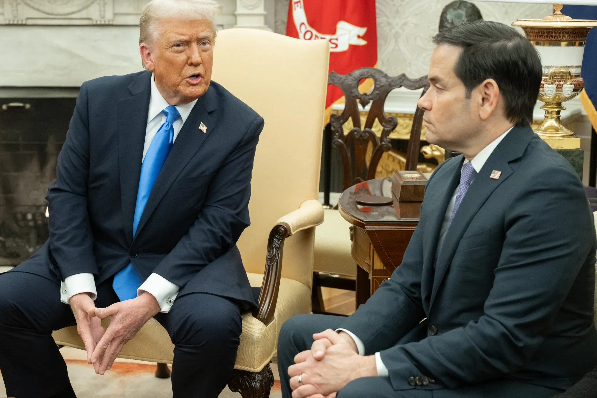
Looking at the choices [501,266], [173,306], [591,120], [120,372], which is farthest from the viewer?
[591,120]

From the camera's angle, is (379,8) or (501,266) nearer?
(501,266)

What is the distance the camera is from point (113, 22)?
407 cm

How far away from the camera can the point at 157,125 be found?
6.79ft

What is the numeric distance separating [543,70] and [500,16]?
1921mm

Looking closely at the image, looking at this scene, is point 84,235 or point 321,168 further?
point 321,168

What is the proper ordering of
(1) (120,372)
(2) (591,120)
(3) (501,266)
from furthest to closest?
1. (2) (591,120)
2. (1) (120,372)
3. (3) (501,266)

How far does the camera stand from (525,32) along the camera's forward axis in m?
2.29

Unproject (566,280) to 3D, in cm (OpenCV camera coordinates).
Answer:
(51, 16, 128)

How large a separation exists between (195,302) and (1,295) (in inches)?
21.6

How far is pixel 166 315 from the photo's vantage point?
1889mm

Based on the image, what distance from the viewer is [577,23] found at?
217 cm

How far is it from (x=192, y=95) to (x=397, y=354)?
40.0 inches

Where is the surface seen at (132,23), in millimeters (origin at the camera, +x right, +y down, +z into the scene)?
(-1007, -1069, 4076)

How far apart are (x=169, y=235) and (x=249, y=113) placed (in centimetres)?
45

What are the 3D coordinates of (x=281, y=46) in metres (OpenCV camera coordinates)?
(-0.06, -0.55, 2.41)

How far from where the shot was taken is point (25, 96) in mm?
4064

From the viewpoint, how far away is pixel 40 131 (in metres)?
4.11

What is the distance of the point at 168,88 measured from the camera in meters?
2.03

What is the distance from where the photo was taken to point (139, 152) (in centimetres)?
200

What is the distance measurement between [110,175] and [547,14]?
2981 millimetres

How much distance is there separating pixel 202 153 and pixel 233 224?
23 centimetres

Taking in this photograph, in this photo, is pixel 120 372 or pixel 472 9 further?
pixel 472 9
